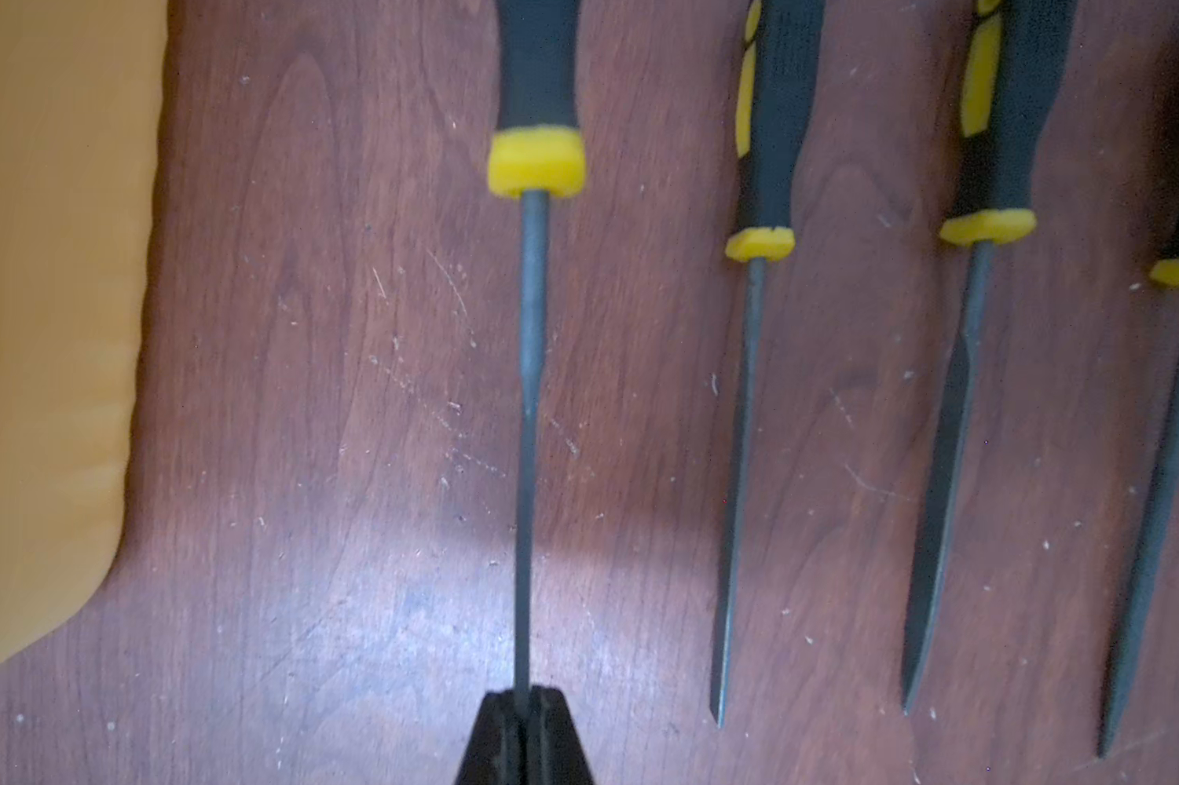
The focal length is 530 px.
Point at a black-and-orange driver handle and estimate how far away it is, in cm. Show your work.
Location: (783, 22)
Edge pixels: (736, 106), (809, 114)
Span in the image = sqrt((809 - 736)**2 + (114 - 106)**2) = 73 px
Real span ~ 1.6 cm
Distance = focal length * real span / span in the image = 530 * 1.6 / 73 = 11.6 cm
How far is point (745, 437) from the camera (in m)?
0.141
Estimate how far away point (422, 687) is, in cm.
15.7
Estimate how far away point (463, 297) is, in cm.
14.5
